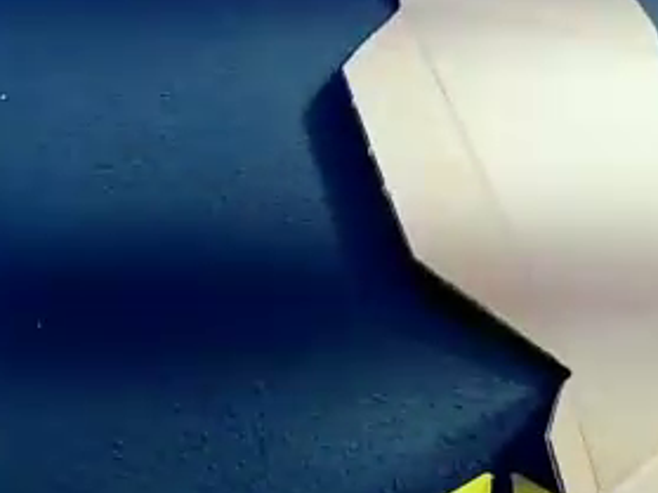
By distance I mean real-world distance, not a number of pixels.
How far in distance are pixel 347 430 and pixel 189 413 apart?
0.035 m

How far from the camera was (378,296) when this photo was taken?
0.122m

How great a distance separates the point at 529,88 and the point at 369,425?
0.137 meters

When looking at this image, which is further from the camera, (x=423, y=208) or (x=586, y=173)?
(x=586, y=173)

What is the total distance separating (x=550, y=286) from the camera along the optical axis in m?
0.136

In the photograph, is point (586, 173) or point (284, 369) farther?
point (586, 173)

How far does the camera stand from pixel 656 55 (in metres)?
0.230

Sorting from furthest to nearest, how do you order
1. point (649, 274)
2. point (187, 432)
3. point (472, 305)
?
point (649, 274)
point (472, 305)
point (187, 432)

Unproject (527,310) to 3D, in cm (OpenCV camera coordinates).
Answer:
(5.5, 1.8, 13.0)

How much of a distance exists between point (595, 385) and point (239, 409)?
0.098 meters

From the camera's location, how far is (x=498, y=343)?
0.125 meters

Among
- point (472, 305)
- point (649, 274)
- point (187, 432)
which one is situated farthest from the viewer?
point (649, 274)

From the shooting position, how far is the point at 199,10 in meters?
0.145

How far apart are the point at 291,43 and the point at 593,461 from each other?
5.97 inches

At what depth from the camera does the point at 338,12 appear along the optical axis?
16.1 centimetres

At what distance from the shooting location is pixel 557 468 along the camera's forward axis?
0.109 meters

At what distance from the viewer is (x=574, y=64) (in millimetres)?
191

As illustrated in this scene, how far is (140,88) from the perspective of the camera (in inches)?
5.03

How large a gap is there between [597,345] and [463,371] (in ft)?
0.156

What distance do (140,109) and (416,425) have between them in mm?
107

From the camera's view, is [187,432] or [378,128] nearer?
[187,432]

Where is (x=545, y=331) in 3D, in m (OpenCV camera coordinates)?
(0.060, 0.024, 0.128)

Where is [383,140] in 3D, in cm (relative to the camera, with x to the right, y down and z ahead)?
(1.4, -3.0, 14.0)
